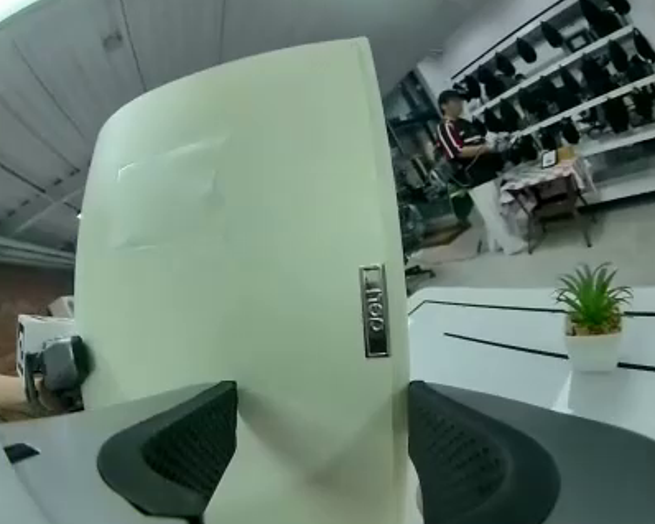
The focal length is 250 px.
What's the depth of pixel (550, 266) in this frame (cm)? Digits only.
158.8
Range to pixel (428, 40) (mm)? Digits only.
2751
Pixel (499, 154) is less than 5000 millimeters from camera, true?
yes
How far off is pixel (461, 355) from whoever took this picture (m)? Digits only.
0.277
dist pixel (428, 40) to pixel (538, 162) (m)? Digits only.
2.472
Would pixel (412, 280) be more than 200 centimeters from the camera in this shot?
yes
